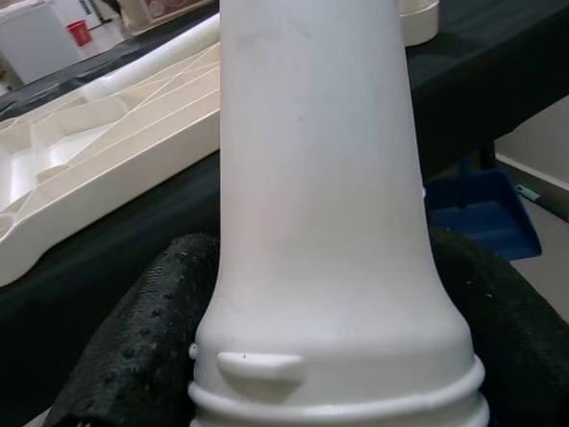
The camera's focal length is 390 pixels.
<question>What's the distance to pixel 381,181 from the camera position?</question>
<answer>62 millimetres</answer>
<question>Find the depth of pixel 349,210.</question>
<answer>61 millimetres</answer>
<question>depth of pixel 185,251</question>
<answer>74 millimetres</answer>
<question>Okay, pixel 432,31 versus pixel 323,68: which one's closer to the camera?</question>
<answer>Pixel 323,68</answer>
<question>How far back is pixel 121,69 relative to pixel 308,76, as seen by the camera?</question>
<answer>455 millimetres</answer>
